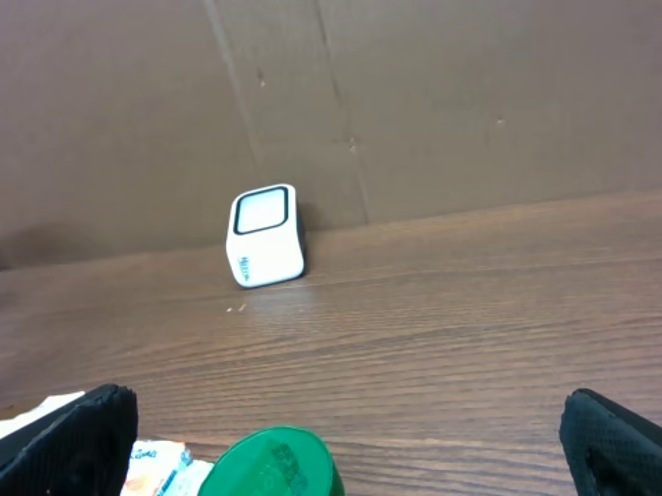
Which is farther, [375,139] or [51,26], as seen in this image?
[51,26]

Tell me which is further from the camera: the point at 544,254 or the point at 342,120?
the point at 342,120

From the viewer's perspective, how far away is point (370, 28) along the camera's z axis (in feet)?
1.72

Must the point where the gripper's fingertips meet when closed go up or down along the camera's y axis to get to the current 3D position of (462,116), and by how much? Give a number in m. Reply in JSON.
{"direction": "up", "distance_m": 0.197}

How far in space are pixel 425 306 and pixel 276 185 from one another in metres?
0.32

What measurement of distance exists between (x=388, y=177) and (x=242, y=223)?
8.05 inches

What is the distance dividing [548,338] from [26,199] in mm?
882

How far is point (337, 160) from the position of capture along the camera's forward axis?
615mm

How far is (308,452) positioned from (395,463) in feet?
0.35

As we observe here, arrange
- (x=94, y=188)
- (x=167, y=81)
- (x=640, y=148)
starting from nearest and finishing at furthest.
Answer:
1. (x=640, y=148)
2. (x=167, y=81)
3. (x=94, y=188)

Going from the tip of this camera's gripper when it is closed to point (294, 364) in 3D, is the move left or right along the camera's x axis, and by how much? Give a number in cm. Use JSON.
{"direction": "left", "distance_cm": 3.6}

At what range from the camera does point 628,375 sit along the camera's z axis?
295 mm

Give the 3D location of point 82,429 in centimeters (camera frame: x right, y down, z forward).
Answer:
(-4.3, 3.2, 7.9)

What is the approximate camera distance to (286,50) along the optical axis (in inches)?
22.16

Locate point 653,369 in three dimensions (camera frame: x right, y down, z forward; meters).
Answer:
(0.219, 0.083, 0.293)

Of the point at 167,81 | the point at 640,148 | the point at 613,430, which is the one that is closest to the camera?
the point at 613,430

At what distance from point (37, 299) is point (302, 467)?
2.255 ft

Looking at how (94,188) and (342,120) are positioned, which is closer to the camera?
(342,120)

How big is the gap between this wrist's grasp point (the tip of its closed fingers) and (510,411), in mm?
246

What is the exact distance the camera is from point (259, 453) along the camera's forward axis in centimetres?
21.0

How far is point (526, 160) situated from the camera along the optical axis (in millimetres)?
546

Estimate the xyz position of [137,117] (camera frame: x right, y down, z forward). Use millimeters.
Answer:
(-286, -194, 673)

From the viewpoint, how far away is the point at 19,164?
2.593ft

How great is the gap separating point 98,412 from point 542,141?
0.56m

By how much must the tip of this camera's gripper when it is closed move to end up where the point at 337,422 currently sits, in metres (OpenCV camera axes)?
(0.001, 0.094, 0.235)

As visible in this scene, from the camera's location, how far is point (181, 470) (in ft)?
0.98

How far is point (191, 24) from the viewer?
0.58m
